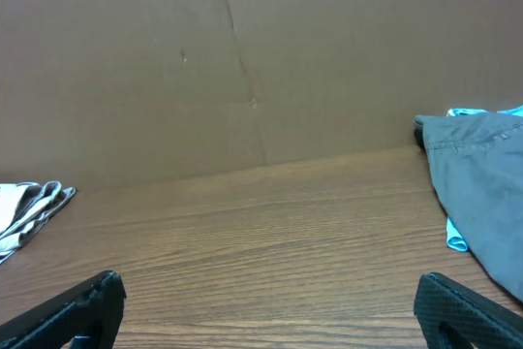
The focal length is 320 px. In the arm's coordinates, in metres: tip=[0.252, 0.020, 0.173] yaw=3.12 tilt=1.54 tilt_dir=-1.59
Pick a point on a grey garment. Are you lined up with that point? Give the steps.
Grey garment: at (506, 158)
Spot straight below the gripper: below the picture
Offset right in the picture ≈ 0.280 m
Offset up in the picture ≈ 0.298 m
Picture right, in the arm's axes = (cos(yaw), sin(yaw)) = (cos(3.12), sin(3.12)) = (-1.000, 0.022)
Picture up, in the arm's axes = (-sin(yaw), cos(yaw)) = (-0.022, -1.000)
Move = offset right * picture right + offset up * picture up = 0.280 * (-1.000, 0.022) + 0.298 * (-0.022, -1.000) = (-0.287, -0.292) m
Target = tip + move = (0.252, 0.020) + (-0.287, -0.292) = (-0.035, -0.272) m
Distance to move = sqrt((-0.287)^2 + (-0.292)^2) = 0.409 m
Lined up (within 0.02 m)? 0.409 >= 0.02, so no
